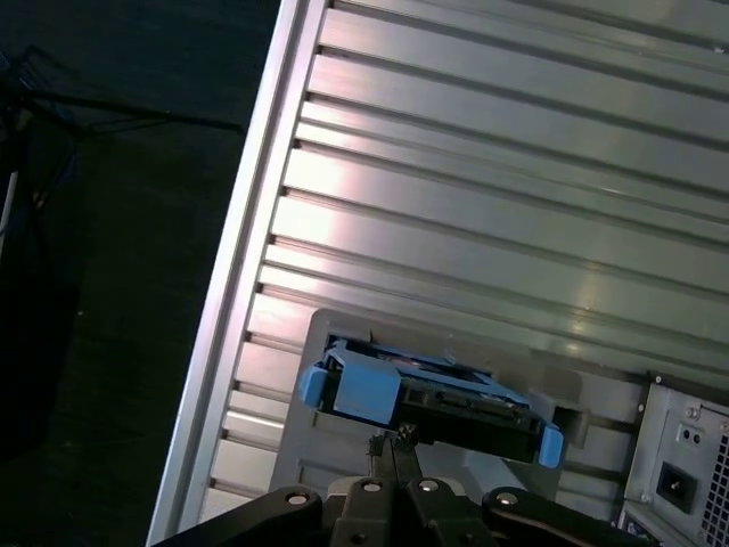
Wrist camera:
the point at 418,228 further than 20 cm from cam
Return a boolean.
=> true
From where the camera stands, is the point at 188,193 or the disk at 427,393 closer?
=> disk at 427,393
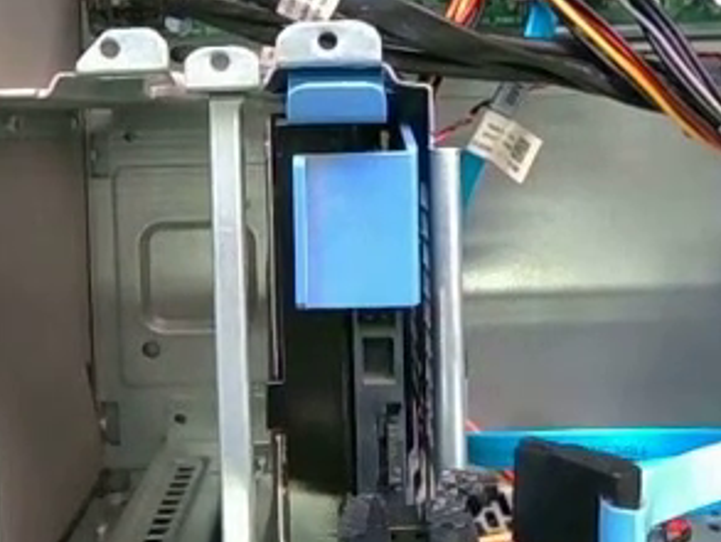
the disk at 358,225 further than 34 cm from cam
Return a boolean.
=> false
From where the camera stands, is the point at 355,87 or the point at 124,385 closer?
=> point at 355,87
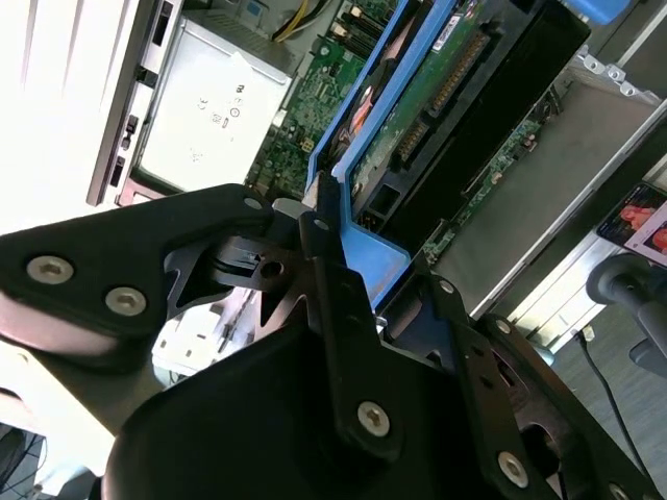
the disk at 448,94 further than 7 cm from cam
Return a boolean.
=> true
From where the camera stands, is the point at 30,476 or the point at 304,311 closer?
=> point at 304,311
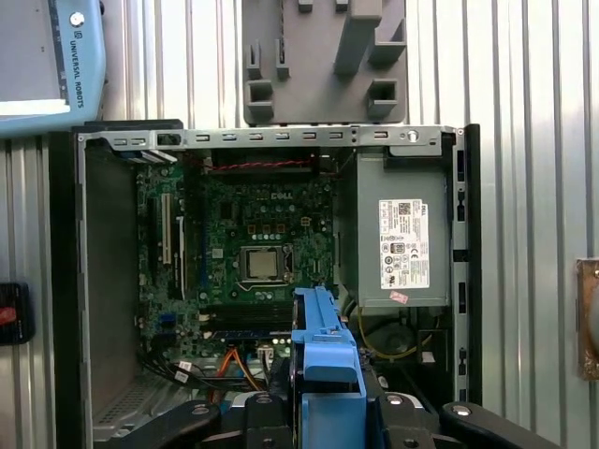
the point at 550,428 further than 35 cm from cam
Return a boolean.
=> true
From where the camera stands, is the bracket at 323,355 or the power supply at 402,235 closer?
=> bracket
